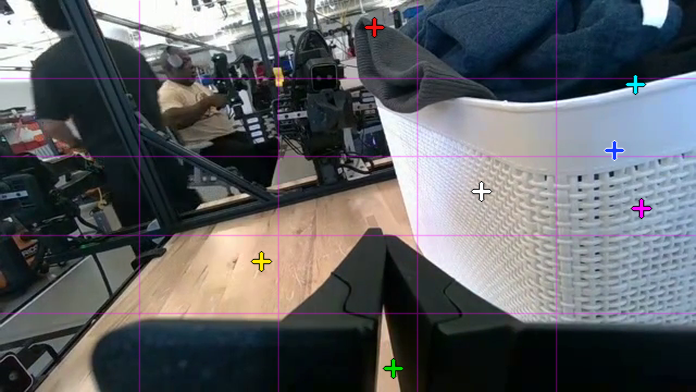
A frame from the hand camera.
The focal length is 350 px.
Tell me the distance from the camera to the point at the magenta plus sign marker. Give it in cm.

12.7

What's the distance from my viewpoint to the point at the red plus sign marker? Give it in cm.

22.3

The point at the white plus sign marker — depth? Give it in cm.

18.6

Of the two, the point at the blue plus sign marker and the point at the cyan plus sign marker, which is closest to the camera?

point at the blue plus sign marker

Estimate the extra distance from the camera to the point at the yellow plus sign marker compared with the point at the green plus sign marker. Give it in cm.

23.6

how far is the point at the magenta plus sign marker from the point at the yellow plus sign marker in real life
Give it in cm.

48.9

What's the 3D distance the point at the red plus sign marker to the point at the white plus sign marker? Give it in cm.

12.3

